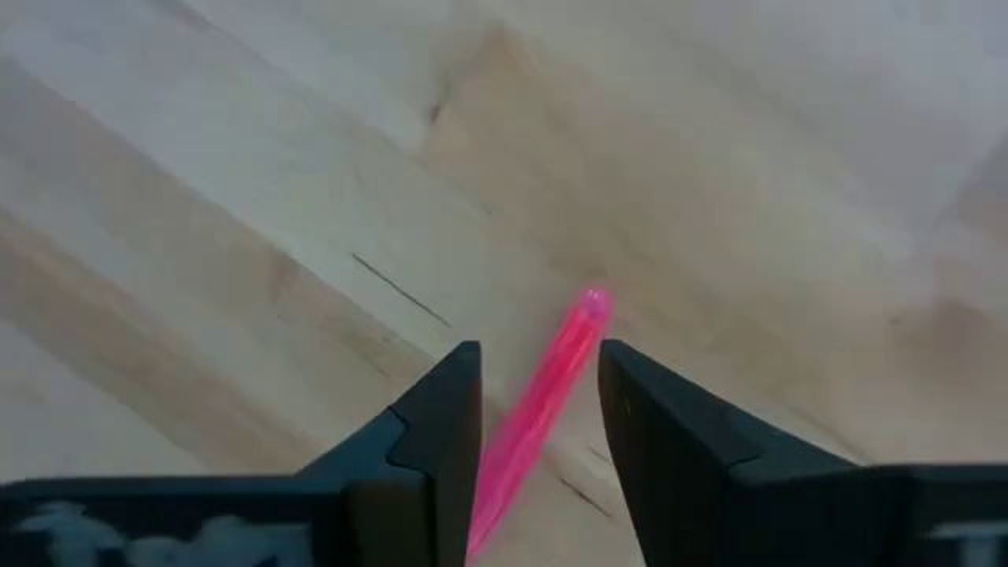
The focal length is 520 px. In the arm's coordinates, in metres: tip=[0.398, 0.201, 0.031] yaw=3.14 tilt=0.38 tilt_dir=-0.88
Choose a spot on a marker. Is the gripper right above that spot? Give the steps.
Marker: pixel (544, 400)
Where the gripper would land: (569, 337)
Gap right in the image: about -0.006 m
Gap up in the image: about -0.018 m
Image right, in the arm's axes = (cos(yaw), sin(yaw)) = (cos(3.14), sin(3.14)) = (-1.000, 0.002)
Image up, in the arm's axes = (-sin(yaw), cos(yaw)) = (-0.002, -1.000)
Move = gap right * image right + gap up * image up = -0.006 * (-1.000, 0.002) + (-0.018) * (-0.002, -1.000) = (0.006, 0.018) m
Target = tip + move = (0.398, 0.201) + (0.006, 0.018) = (0.404, 0.219) m
Distance to move = sqrt(0.006^2 + 0.018^2) = 0.019 m
Lined up (within 0.02 m)? 0.019 < 0.02, so yes
